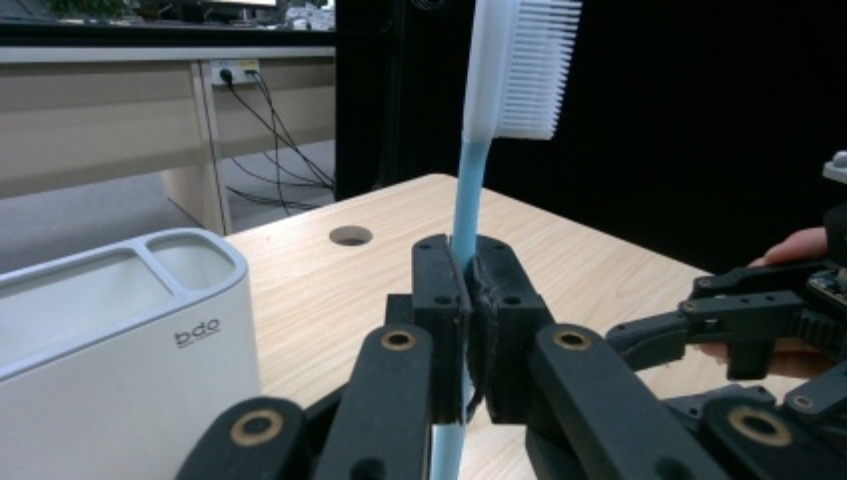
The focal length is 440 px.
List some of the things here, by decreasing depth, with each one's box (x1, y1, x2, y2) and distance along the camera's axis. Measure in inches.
white power outlet: [210, 60, 260, 86]; 58.6 in
wooden desk: [228, 176, 727, 480]; 15.2 in

